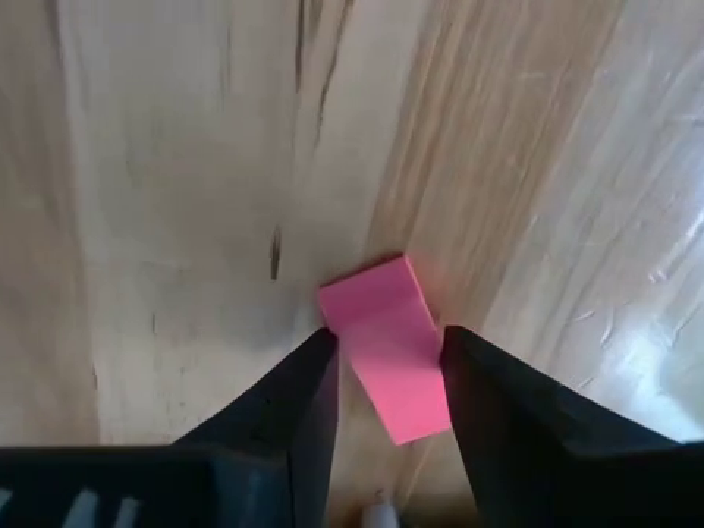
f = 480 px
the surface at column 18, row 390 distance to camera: 10.6 cm
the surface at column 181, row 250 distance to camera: 9.1 cm
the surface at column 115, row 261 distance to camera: 9.1 cm
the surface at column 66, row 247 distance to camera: 8.8 cm
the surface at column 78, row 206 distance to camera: 8.4 cm
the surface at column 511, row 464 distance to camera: 7.2 cm
